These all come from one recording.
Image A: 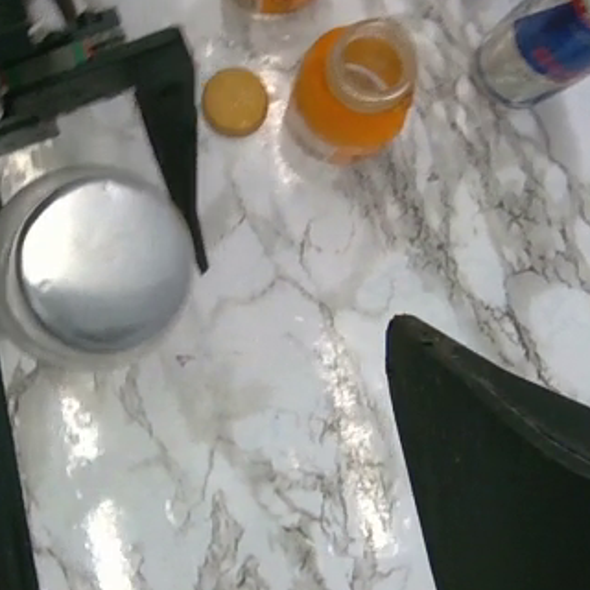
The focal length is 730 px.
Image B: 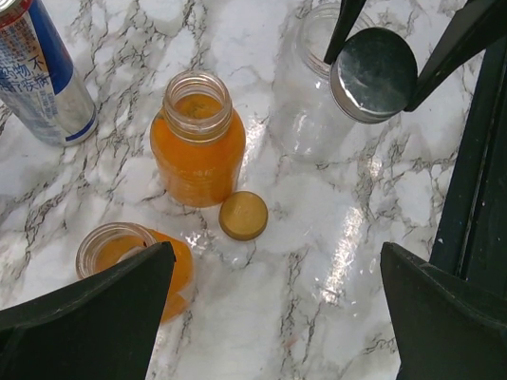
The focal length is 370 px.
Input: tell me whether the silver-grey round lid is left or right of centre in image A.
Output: left
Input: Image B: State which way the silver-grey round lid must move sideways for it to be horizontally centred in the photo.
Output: left
